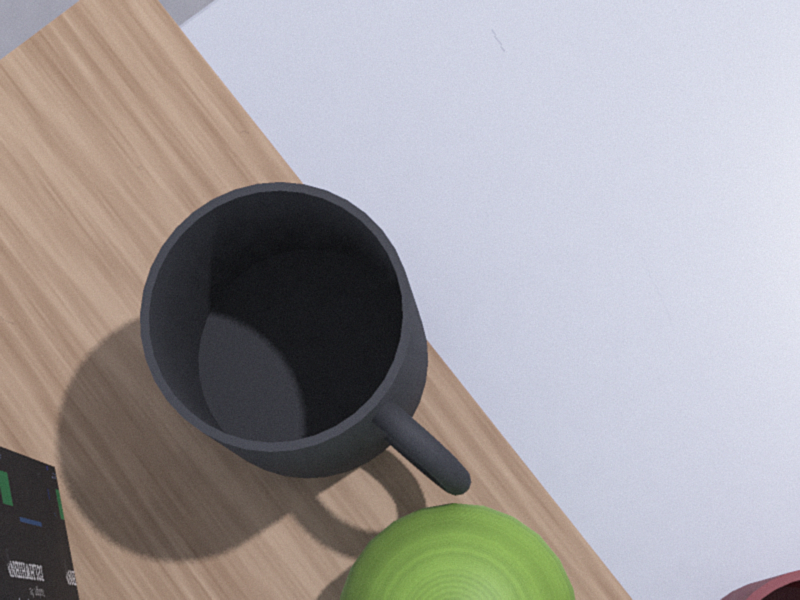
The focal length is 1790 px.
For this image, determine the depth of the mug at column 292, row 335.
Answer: 0.676 meters
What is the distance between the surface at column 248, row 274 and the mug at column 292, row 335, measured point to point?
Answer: 0.029 meters
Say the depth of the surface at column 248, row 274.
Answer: 0.682 meters
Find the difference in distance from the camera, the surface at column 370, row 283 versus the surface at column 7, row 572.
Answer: 0.098 meters
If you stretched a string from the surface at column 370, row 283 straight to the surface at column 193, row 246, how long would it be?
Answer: 0.089 meters
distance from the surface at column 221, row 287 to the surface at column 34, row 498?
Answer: 0.106 meters
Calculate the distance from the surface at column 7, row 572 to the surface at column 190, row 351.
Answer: 0.118 meters
